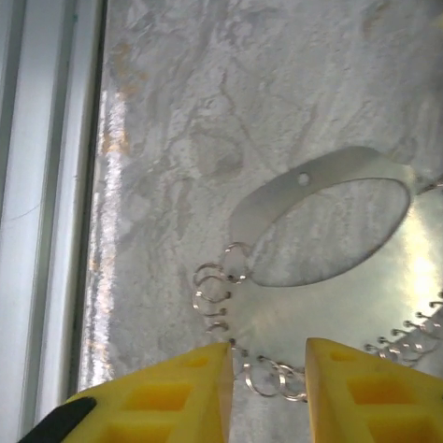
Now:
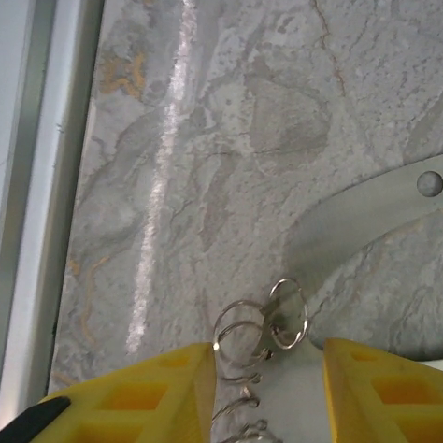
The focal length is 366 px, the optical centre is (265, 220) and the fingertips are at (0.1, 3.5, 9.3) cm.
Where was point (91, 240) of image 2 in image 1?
[103, 246]
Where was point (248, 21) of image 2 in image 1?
[187, 104]
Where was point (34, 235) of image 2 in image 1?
[62, 250]
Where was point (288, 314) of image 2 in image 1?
[237, 268]
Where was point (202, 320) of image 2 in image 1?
[183, 284]
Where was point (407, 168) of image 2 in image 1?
[291, 172]
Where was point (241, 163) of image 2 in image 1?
[195, 183]
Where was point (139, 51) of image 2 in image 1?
[124, 127]
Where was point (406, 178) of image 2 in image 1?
[291, 178]
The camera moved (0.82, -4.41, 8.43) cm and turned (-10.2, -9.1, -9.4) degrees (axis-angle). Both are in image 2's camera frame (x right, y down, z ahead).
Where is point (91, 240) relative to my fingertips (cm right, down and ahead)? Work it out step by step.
Match in image 1: (103, 246)
Lens distortion: small
With the camera's turn undone = (103, 246) rotated by (10.2, 9.1, 9.4) degrees = (171, 160)
Disparity in x = 171 - 91 = 80 px
Pixels from centre = 171 - 265 = -94 px
Depth = (focal length * move right - pixels from centre * move ahead) / disparity = (366 * 0.82 - (-94) * 8.43) / 80 = (300.12 - (-792.42)) / 80 = 1092.54 / 80 = 13.7 cm
Right of the camera = (x - centre x) * depth / focal length = (91 - 265) * 13.7 / 366 = -6.5 cm
Down from the camera = (y - centre y) * depth / focal length = (240 - 220) * 13.7 / 366 = 0.7 cm
Offset = (right, down, depth) - fingertips = (-6.5, 0.7, 13.7) - (0.1, 3.5, 9.3) = (-6.6, -2.8, 4.4) cm
Between the fingers? no
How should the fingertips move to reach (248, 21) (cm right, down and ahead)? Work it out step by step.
Match in image 1: (187, 104)
Lens distortion: small
With the camera's turn undone = (187, 104) rotated by (10.2, 9.1, 9.4) degrees = (269, 23)
Disparity in x = 269 - 248 = 21 px
Pixels from centre = 269 - 265 = 4 px
Depth = (focal length * move right - pixels from centre * move ahead) / disparity = (366 * 0.82 - 4 * 8.43) / 21 = (300.12 - 33.72) / 21 = 266.4 / 21 = 12.7 cm
Right of the camera = (x - centre x) * depth / focal length = (248 - 265) * 12.7 / 366 = -0.6 cm
Down from the camera = (y - centre y) * depth / focal length = (21 - 220) * 12.7 / 366 = -6.9 cm
Offset = (right, down, depth) - fingertips = (-0.6, -6.9, 12.7) - (0.1, 3.5, 9.3) = (-0.7, -10.4, 3.4) cm
Between the fingers? no
